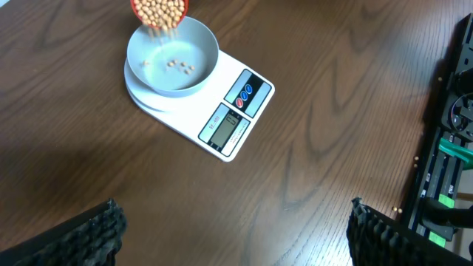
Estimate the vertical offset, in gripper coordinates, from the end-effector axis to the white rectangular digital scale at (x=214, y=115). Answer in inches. down by 2.5 inches
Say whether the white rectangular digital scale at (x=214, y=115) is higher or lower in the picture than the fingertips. higher
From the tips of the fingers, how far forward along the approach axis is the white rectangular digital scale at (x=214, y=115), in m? about 0.268 meters
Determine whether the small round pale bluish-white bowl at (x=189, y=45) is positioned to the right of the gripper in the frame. no
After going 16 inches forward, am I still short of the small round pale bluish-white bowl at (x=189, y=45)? no
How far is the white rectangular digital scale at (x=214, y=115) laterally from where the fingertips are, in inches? left by 1.4 inches
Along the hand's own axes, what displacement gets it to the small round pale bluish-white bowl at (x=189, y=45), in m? left by 0.075 meters; up by 0.032 meters; forward by 0.318 meters
